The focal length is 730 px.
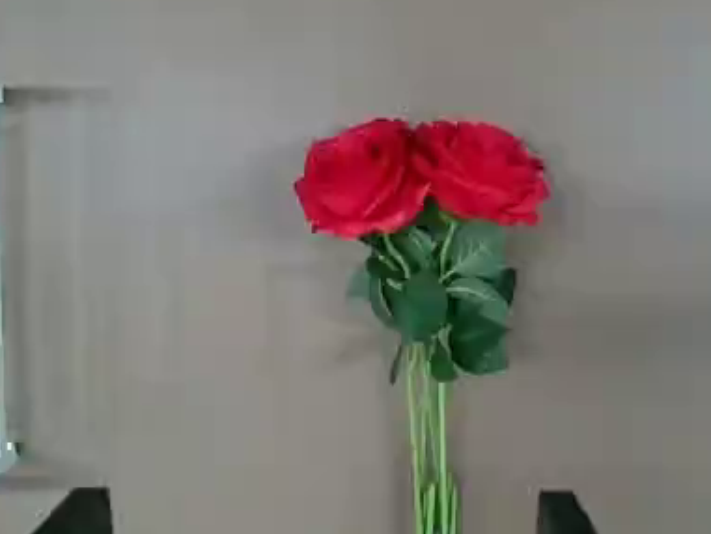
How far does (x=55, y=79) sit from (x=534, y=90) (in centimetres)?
38.8

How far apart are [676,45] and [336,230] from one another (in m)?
0.315

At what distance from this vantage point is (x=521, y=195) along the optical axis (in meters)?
0.473

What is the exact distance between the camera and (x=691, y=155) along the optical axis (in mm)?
573

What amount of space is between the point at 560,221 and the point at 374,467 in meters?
0.257

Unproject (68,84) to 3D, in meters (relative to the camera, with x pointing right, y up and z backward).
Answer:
(-0.234, 0.148, -0.590)

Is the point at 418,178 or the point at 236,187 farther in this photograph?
the point at 236,187

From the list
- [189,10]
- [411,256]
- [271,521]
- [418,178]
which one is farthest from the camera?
[271,521]

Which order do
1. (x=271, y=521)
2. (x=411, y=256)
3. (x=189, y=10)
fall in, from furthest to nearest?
(x=271, y=521) → (x=189, y=10) → (x=411, y=256)

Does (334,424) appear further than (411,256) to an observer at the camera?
Yes

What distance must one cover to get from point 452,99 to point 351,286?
17.1cm

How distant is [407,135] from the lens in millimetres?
496

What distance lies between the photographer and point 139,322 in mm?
609

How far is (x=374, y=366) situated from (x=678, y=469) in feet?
0.882

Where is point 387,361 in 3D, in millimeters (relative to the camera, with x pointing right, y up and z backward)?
(26, -78, -603)

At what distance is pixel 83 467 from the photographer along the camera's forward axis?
62.4 cm

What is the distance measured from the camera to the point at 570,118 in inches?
22.62

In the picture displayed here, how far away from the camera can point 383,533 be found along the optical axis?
2.027 feet

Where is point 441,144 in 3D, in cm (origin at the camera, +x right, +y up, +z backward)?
(5.6, 8.0, -47.6)

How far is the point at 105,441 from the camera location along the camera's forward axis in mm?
621

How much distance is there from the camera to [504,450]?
0.605 metres

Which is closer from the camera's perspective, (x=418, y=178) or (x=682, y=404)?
(x=418, y=178)

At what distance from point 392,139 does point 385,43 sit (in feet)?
0.425
